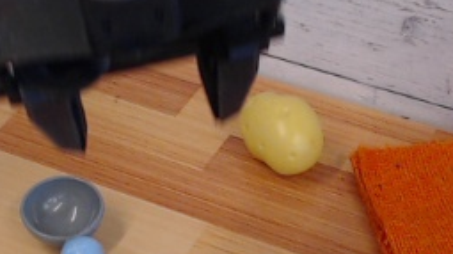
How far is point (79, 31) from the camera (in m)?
0.337
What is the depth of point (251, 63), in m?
0.359
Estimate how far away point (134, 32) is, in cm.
32.9
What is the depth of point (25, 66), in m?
0.345
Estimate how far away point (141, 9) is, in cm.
31.7
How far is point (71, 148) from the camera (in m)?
0.388
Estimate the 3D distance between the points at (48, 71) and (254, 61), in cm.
6.8
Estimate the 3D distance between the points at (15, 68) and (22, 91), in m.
0.008
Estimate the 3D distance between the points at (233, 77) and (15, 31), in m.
0.074
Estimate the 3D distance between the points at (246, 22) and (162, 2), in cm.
4.2
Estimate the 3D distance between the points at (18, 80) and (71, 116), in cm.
2.3
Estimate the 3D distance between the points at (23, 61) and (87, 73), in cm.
2.8
